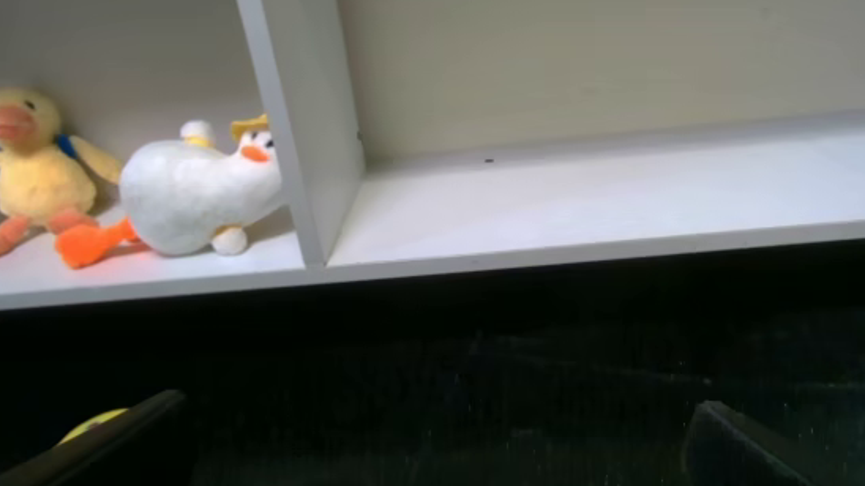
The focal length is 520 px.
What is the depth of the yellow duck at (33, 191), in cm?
41.3
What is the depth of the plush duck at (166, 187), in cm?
33.6
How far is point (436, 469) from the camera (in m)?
0.283
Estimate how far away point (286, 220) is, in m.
0.369
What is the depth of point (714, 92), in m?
0.436
